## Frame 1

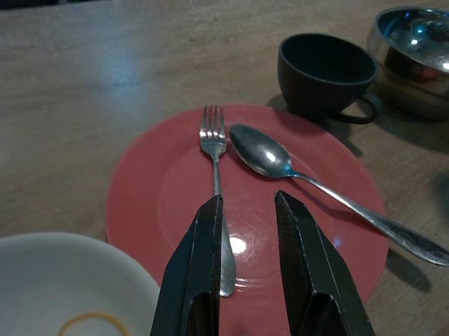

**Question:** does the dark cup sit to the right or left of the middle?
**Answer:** right

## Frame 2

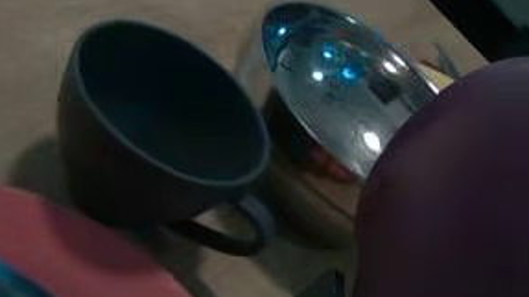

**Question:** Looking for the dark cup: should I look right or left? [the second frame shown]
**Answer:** left

